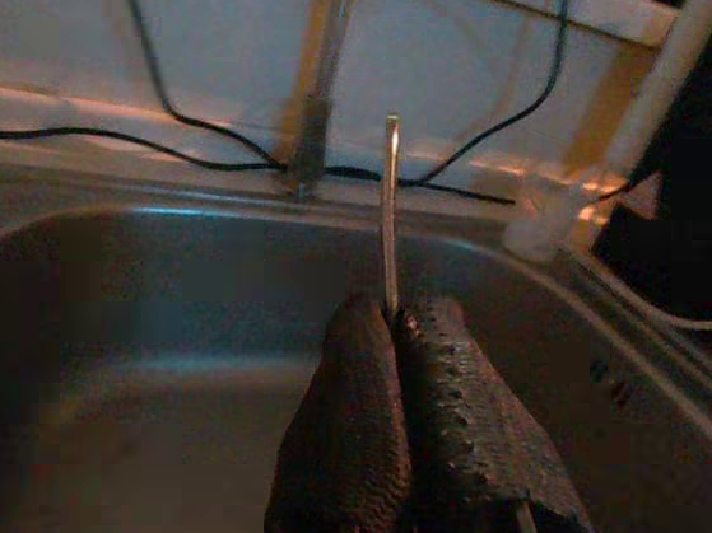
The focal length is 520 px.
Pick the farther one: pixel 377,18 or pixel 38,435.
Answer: Pixel 377,18
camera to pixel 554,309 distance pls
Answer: 468 mm
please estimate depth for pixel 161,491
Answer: 379 mm
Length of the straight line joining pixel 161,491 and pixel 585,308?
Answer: 381 mm
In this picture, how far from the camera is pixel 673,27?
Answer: 475 mm
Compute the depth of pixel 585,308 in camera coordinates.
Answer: 454 mm
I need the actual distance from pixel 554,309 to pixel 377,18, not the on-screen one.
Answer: 306 mm
